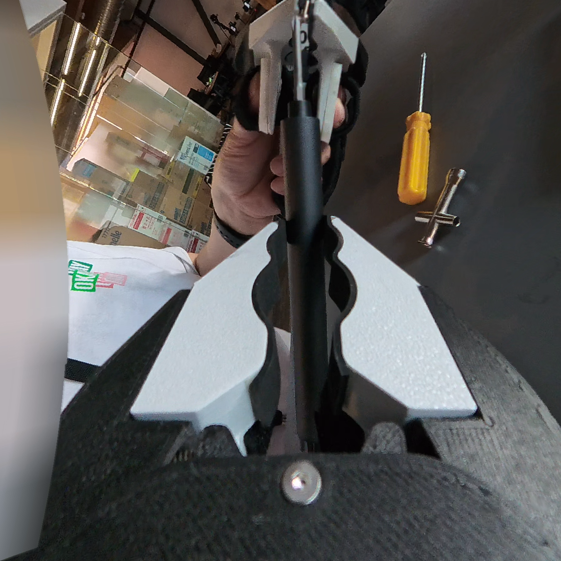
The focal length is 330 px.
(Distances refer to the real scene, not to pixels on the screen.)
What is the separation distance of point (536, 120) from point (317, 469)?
19.2cm

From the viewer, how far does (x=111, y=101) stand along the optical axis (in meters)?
3.009

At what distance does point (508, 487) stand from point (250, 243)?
90 millimetres

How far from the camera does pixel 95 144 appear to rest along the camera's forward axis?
2.731 metres

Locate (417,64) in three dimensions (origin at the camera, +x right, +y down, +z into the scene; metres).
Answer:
(0.116, -0.184, 0.256)

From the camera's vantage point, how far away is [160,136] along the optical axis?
3.171m

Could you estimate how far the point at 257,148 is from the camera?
0.797ft

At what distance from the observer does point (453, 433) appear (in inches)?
2.39

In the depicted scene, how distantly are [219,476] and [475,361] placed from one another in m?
0.056

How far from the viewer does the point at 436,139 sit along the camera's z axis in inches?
8.10

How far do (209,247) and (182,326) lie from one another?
337mm

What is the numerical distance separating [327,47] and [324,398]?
0.554 feet

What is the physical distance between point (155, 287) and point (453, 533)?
0.352 m

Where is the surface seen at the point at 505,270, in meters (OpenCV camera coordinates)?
(0.101, -0.005, 0.142)

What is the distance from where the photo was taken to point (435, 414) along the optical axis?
0.064m

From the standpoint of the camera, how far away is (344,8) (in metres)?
2.161

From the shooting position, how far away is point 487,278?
0.148 meters

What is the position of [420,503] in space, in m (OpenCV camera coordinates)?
(0.020, 0.031, 0.050)
